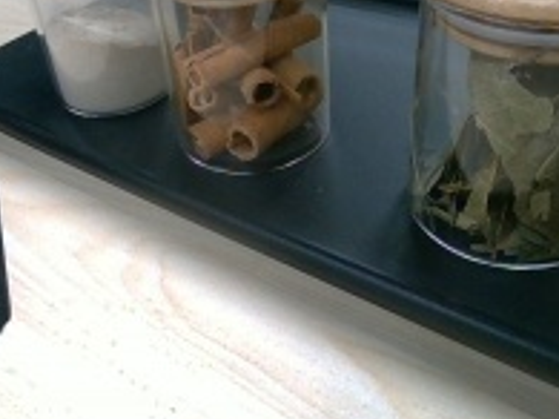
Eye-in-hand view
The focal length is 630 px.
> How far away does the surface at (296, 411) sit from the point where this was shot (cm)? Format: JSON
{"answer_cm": 17.9}
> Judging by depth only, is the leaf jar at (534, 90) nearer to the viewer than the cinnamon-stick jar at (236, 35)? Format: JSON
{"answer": true}
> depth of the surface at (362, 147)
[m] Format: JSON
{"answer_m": 0.247}
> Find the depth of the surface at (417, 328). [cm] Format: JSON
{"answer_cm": 19.8}
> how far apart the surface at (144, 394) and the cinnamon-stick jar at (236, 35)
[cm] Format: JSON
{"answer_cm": 11.5}
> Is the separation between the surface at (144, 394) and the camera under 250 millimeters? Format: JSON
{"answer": true}
